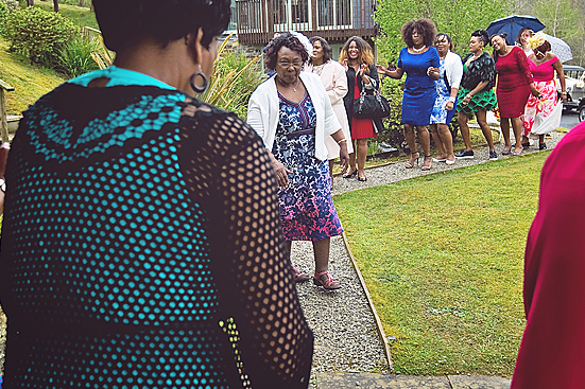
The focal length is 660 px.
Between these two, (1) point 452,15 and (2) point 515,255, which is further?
(1) point 452,15

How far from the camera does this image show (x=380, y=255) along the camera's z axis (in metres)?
6.41

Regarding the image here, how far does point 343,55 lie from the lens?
32.8 feet

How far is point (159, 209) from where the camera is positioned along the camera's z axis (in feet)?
3.87

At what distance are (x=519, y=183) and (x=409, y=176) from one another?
155 centimetres

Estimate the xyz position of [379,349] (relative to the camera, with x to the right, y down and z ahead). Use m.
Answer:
(0.57, 1.02, 4.40)

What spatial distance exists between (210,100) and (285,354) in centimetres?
929

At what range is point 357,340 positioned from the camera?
4545 mm

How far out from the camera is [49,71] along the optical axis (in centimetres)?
1667

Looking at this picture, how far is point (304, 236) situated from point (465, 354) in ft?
5.15

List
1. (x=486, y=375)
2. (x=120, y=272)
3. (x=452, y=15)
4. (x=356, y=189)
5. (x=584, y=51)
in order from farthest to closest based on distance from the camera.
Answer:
(x=584, y=51)
(x=452, y=15)
(x=356, y=189)
(x=486, y=375)
(x=120, y=272)

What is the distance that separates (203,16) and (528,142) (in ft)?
37.5

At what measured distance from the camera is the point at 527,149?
1159cm

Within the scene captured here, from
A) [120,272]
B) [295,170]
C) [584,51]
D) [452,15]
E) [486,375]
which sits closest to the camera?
[120,272]

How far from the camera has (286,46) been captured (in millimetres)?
5158

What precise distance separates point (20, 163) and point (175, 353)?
49 cm

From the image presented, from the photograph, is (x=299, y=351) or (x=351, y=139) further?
(x=351, y=139)

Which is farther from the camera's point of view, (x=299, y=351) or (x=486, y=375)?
(x=486, y=375)

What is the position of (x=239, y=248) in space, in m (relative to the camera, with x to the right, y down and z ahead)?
(-0.10, 0.10, 1.23)

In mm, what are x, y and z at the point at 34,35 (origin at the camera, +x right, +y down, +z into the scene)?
(-6722, -4147, 16641)

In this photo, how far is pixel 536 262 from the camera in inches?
58.1

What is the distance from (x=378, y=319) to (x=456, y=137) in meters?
9.27

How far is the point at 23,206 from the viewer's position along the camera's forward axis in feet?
4.16
